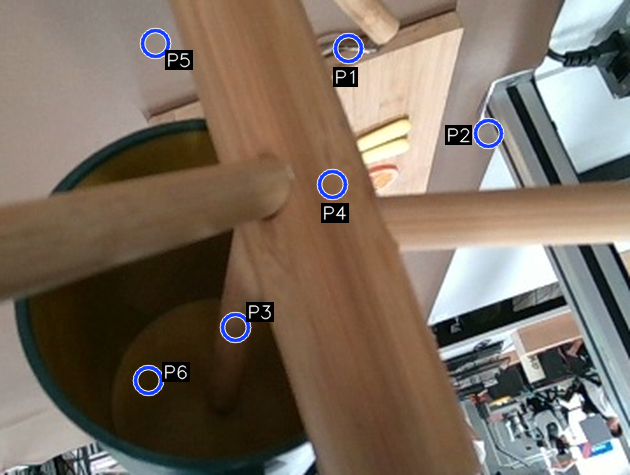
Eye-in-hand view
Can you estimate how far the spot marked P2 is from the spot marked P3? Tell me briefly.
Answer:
651 millimetres
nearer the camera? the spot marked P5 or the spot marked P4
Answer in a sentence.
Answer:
The nearer one is the spot marked P4.
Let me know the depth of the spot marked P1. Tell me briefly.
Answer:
Looks like 504 millimetres.
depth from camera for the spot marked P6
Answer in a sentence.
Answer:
The depth is 180 millimetres.
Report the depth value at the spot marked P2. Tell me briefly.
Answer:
747 millimetres, roughly.
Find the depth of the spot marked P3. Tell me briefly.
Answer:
141 millimetres from the camera.
